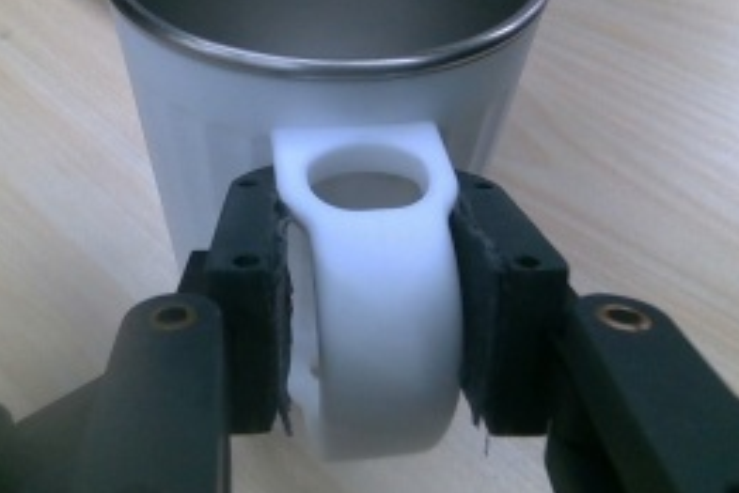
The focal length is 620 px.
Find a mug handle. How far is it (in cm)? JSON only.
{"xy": [376, 401], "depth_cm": 8.5}
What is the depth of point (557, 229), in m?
0.207
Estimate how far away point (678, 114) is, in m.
0.238
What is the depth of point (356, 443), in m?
0.089
